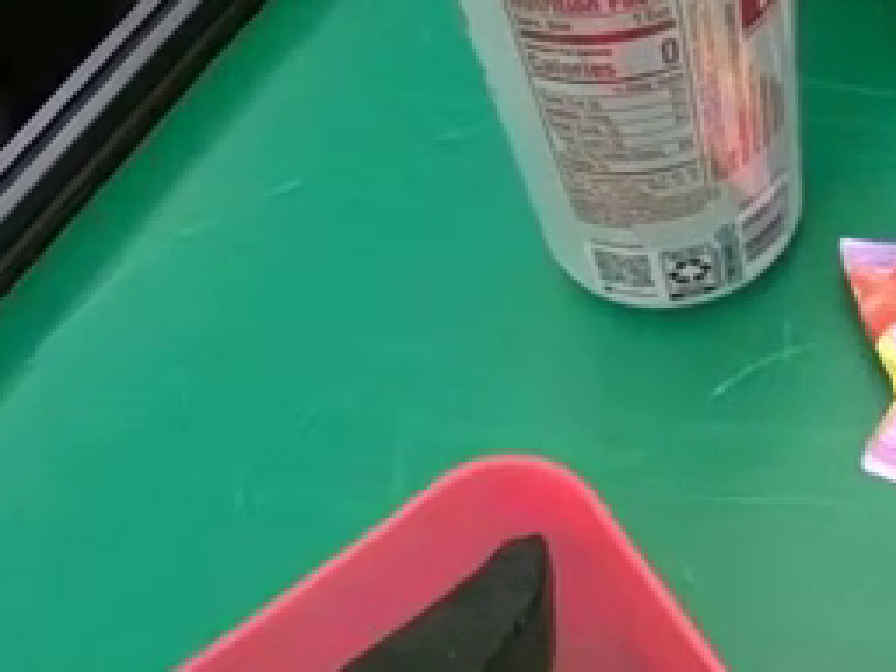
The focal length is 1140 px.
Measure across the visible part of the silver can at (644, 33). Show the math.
Real size ≈ 6.0 cm
Edge pixels: (474, 39), (793, 29)
Size in the image = √((793 − 474)² + (39 − 29)²) = 319 px
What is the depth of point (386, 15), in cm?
34.6
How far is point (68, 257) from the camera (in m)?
0.324
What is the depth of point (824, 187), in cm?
29.0
